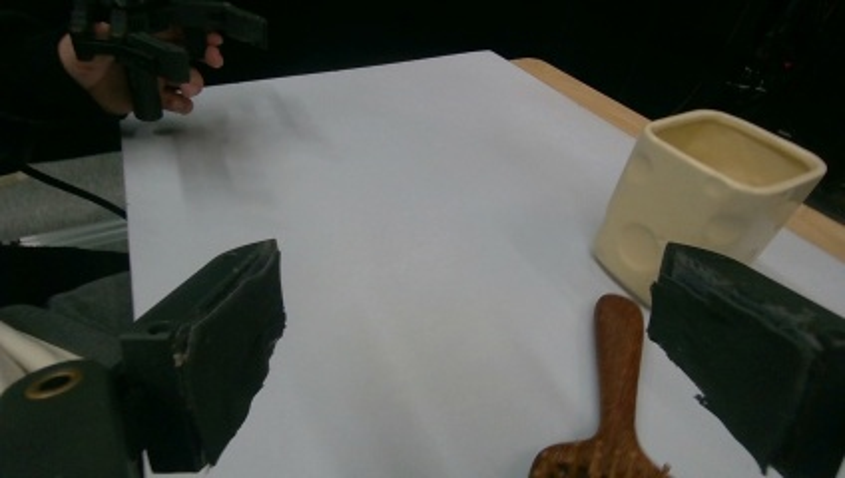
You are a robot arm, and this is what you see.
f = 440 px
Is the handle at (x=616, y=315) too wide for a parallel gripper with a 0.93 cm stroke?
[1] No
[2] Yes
2
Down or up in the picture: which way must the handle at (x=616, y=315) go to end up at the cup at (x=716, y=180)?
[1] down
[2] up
2
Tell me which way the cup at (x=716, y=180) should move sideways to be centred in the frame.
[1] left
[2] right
1
